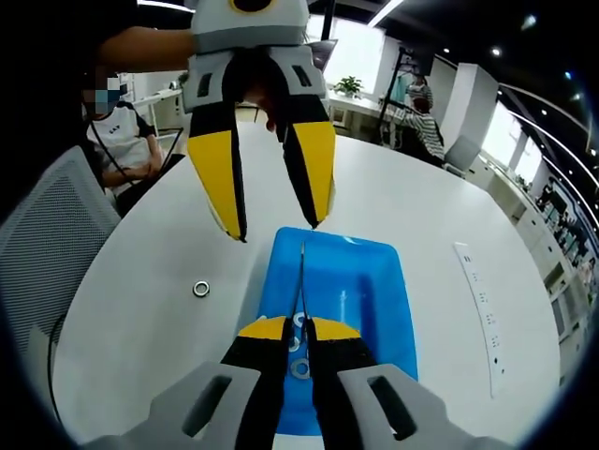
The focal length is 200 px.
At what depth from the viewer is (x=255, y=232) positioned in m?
0.25

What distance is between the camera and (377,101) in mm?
3129

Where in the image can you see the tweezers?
(301,272)

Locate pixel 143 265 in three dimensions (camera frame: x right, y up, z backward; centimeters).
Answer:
(-18.8, -4.4, -17.9)

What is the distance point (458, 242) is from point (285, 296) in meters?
0.35

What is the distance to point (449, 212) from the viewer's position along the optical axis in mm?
380

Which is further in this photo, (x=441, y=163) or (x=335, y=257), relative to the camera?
(x=441, y=163)

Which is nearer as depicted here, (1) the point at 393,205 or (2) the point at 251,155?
(1) the point at 393,205

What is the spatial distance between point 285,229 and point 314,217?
0.10 meters

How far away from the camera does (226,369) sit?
52 mm

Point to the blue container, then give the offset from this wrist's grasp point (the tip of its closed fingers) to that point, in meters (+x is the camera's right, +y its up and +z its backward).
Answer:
(374,282), offset (0.078, 0.003, -0.077)

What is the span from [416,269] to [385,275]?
93mm

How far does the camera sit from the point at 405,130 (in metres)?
1.82

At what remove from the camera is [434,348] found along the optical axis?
0.16 m

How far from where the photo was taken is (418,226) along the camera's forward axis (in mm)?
313

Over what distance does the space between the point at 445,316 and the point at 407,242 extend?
0.429 ft

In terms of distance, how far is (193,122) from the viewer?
0.08m

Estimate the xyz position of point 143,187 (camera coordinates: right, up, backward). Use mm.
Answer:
(-638, 171, -603)
